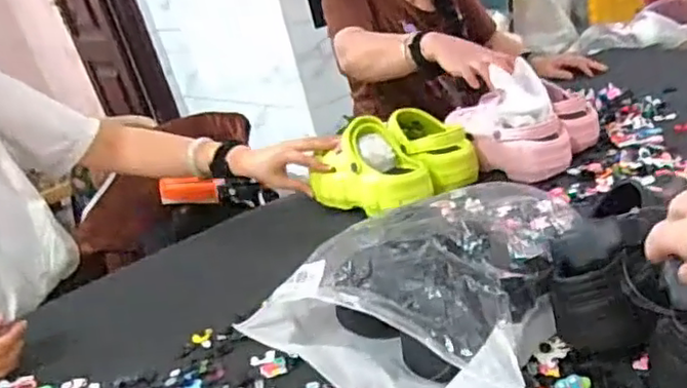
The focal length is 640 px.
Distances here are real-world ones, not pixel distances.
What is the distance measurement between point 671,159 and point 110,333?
83.6 centimetres

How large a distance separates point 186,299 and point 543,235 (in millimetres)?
468

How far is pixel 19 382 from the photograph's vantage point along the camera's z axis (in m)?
0.800

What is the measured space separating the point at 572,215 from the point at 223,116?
141.1 cm

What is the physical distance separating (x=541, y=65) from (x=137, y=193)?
1.136 meters

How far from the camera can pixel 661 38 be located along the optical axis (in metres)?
2.270

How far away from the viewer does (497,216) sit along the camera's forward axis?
0.686m

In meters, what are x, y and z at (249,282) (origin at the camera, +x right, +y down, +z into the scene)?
(-0.125, 0.125, 0.918)

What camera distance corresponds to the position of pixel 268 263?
0.943 meters

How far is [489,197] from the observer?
773mm

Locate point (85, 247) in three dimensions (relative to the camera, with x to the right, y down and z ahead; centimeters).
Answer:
(-64.0, 14.4, 176.3)

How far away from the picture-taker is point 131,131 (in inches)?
45.01

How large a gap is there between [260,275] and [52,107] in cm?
49.9

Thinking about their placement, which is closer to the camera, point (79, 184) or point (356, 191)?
point (356, 191)

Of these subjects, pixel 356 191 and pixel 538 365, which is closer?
pixel 538 365

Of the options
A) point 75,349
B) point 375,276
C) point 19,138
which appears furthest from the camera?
point 19,138

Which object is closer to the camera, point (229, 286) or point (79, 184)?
point (229, 286)

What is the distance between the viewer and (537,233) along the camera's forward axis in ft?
2.144

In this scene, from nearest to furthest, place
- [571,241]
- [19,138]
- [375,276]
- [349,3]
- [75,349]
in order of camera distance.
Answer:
1. [571,241]
2. [375,276]
3. [75,349]
4. [19,138]
5. [349,3]

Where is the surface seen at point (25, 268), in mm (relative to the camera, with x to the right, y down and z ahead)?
(-484, 120, 1090)

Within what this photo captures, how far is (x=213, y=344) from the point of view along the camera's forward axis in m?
0.784

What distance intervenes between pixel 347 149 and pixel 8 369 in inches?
20.41

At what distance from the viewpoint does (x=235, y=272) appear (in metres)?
0.912
